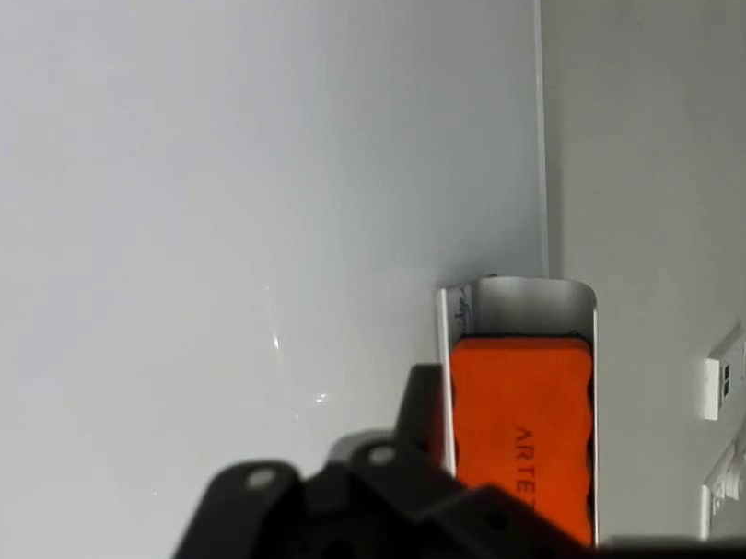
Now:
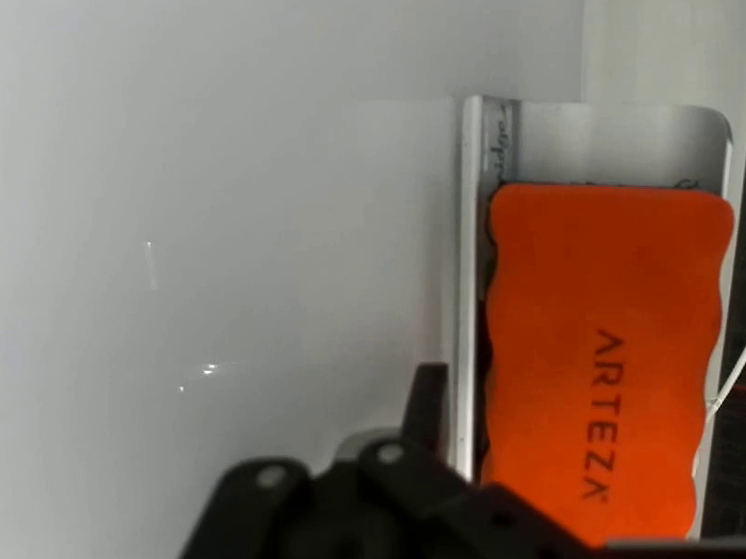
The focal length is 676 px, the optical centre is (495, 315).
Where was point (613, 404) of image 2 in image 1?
[530, 470]
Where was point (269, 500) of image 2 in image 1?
on the gripper
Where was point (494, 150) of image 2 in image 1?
[457, 316]
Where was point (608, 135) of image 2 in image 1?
[532, 299]
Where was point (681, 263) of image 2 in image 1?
[562, 387]
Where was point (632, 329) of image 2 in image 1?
[537, 425]
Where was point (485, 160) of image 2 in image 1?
[452, 322]
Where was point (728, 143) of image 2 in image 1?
[595, 310]
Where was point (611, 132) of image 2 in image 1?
[534, 296]
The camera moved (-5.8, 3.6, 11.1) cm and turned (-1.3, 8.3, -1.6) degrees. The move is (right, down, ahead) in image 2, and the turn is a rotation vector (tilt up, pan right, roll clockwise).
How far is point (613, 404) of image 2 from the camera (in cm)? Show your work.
Match in image 1: (530, 470)
Lens distortion: small
With the camera's turn undone = (530, 470) rotated by (1.3, -8.3, 1.6) degrees = (428, 454)
Parallax in x = 428 - 613 = -185 px
Pixels from centre = 428 - 495 = -67 px
Depth = (focal length * move right - pixels from centre * move ahead) / parallax = (676 * (-5.8) - (-67) * 11.1) / (-185) = (-3920.8 - (-743.7)) / (-185) = -3177.1 / (-185) = 17.2 cm
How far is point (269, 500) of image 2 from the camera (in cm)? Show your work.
Match in image 1: it moves with the camera, so can't triangulate
Depth ≈ 10.2 cm
